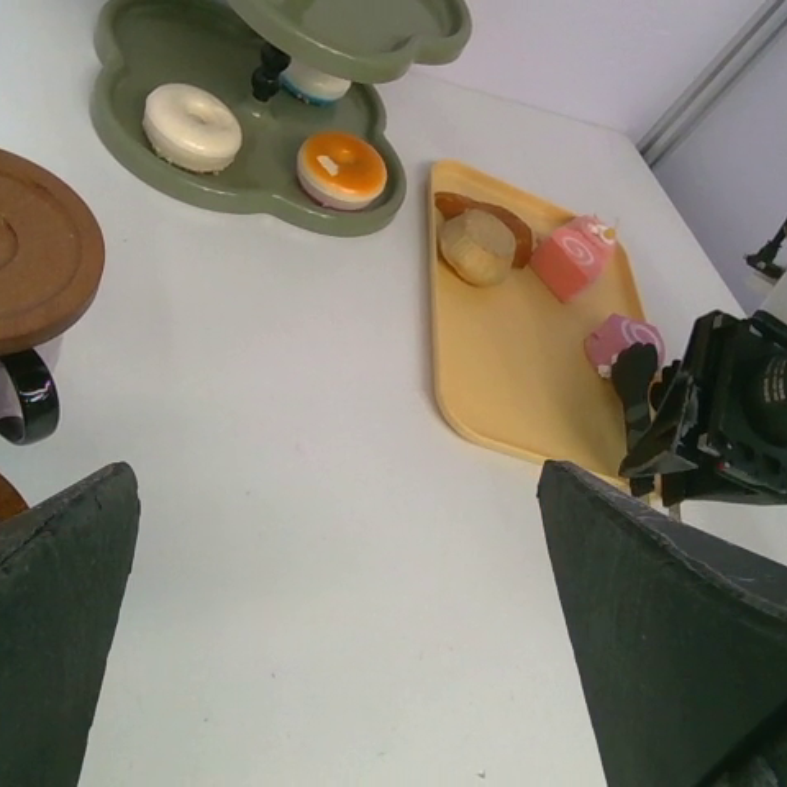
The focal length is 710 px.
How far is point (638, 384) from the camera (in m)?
0.535
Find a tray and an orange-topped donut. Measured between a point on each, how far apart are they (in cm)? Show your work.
Tray: pixel (151, 31), depth ≈ 56.7 cm
Orange-topped donut: pixel (340, 159), depth ≈ 54.1 cm
Gap in the image plane ≈ 19.0 cm
Depth gap = 56.7 − 54.1 = 2.6 cm
Straight-line distance = √(gap in the image plane² + depth gap²) = √(19.0² + 2.6²) = 19.2 cm
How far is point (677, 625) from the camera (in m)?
0.089
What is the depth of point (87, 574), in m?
0.118
